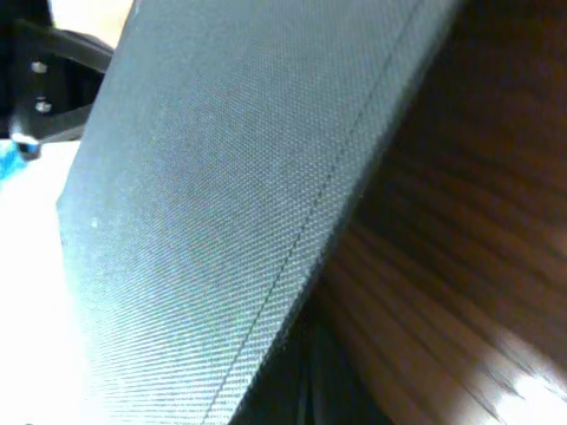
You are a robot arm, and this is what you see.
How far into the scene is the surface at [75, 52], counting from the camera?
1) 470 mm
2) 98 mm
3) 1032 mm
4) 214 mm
4
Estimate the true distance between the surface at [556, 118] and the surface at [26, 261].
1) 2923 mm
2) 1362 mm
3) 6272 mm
2
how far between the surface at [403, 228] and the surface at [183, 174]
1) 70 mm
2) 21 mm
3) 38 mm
1
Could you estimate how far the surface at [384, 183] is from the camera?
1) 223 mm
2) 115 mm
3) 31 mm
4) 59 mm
2
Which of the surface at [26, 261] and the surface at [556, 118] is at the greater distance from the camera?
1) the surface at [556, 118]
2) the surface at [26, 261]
2
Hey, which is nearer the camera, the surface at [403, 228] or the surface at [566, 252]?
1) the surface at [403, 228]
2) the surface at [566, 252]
2
